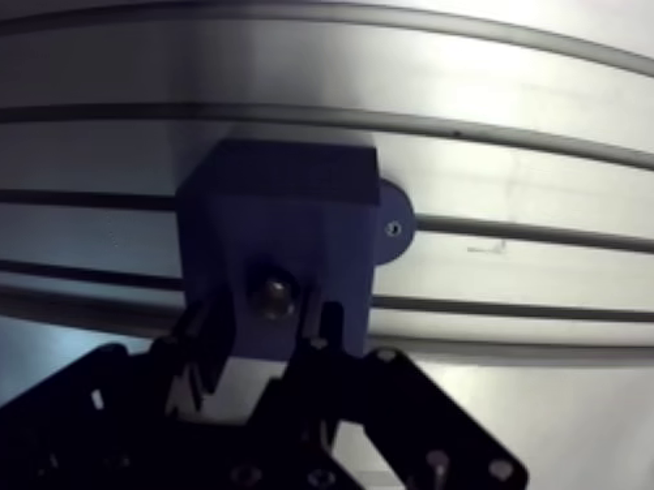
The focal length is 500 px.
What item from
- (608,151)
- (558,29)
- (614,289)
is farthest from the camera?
(614,289)

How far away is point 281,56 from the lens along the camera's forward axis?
8.46 inches

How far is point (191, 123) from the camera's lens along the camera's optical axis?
23.2 centimetres

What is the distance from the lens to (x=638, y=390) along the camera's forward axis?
11.10 inches

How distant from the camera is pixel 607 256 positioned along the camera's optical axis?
249mm

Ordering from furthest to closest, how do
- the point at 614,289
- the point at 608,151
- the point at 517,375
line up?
1. the point at 517,375
2. the point at 614,289
3. the point at 608,151

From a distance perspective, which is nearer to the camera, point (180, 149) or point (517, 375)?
point (180, 149)

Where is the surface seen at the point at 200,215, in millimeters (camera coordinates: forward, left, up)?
(173, 45, 10)

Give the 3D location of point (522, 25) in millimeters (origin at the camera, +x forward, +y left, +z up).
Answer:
(199, -87, 101)

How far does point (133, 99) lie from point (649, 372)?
349 mm

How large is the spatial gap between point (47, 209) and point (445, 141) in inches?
8.74

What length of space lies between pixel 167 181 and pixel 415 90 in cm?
13.0

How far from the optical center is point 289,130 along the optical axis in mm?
231

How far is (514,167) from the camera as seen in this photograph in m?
0.231

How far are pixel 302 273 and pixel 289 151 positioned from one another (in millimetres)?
66

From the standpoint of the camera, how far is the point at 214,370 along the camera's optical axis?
149 mm

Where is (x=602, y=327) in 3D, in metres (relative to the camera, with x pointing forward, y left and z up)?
(0.273, -0.170, -0.051)

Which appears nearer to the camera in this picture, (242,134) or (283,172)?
(283,172)

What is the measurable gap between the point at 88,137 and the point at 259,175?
0.377 ft

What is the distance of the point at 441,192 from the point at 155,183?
14.5 centimetres

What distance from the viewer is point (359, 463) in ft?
1.037

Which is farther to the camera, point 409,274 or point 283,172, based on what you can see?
point 409,274

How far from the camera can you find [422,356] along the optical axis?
0.279 m
